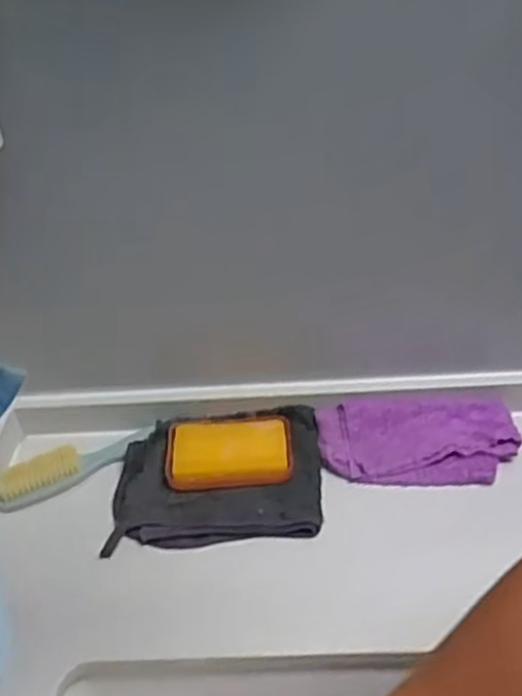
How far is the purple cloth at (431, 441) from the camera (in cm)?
71.0
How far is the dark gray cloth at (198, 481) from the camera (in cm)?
69.7
